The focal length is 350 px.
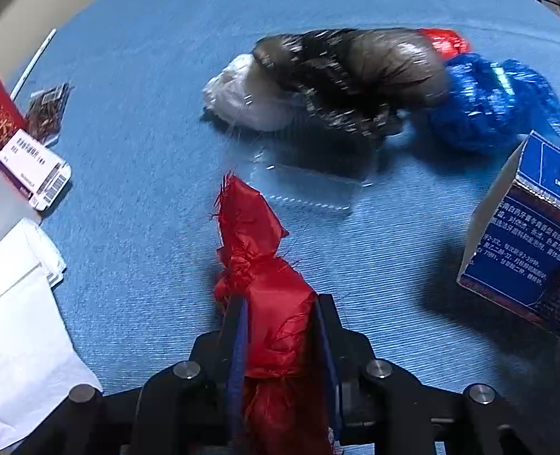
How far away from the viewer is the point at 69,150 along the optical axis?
265 mm

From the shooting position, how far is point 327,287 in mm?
184

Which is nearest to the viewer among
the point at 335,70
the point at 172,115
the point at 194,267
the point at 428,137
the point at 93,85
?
the point at 335,70

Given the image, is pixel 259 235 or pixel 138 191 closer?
pixel 259 235

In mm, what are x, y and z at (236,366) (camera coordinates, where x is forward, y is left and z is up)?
(85, 11, -37)

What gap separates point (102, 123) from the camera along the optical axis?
0.903ft

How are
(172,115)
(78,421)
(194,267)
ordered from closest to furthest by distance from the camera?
(78,421) → (194,267) → (172,115)

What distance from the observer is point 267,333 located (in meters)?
0.114

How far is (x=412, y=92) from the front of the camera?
0.498ft

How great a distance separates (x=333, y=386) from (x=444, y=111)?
17.3 cm

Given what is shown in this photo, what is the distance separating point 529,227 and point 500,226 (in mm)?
13

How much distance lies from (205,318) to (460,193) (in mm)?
175

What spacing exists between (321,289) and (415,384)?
0.112 m

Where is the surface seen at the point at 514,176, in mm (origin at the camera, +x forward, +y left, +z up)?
(112, -93, 19)

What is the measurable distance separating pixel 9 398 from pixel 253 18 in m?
0.411

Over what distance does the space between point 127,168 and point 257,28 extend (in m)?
0.202

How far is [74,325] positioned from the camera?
7.36 inches

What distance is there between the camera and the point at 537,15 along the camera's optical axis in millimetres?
311

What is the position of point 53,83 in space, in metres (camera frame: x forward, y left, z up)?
(0.334, 0.283, 0.178)

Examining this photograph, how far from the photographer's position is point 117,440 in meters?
0.063

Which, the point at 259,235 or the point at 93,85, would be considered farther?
the point at 93,85

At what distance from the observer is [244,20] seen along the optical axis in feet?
1.075

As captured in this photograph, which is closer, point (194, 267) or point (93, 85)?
point (194, 267)
